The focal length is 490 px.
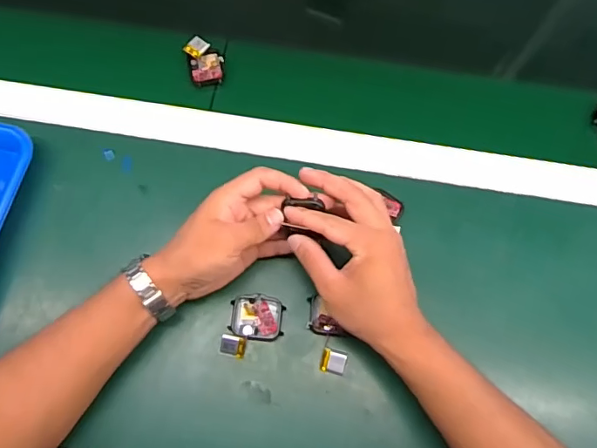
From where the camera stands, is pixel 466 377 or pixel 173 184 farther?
pixel 173 184

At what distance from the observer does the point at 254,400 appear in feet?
1.369

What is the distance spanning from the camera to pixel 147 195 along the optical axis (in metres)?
0.480

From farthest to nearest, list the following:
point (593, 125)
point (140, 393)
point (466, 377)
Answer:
point (593, 125), point (140, 393), point (466, 377)

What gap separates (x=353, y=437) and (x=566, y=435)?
0.597 feet

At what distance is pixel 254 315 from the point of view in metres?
0.433

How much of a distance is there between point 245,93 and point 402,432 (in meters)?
0.435

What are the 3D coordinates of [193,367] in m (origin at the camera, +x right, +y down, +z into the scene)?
(-0.091, 0.123, 0.417)

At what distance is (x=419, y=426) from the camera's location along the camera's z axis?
1.371 ft

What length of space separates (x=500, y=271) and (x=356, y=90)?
0.982ft

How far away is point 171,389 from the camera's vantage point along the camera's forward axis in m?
0.410

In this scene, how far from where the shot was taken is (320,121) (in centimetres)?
65.4

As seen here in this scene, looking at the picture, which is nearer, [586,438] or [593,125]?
[586,438]

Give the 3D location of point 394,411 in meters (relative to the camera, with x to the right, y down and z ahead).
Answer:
(0.081, 0.160, 0.423)

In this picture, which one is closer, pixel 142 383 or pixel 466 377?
pixel 466 377

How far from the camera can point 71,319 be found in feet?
1.239

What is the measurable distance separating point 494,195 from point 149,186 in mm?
335

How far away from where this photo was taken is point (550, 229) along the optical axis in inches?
18.55

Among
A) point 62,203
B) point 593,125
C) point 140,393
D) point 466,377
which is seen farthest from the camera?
point 593,125

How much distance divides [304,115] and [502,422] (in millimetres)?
434

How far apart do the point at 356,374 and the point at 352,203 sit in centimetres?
15.2

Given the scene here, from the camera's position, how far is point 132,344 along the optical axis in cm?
39.0

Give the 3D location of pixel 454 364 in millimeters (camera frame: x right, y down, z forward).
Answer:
(116, 105, 371)
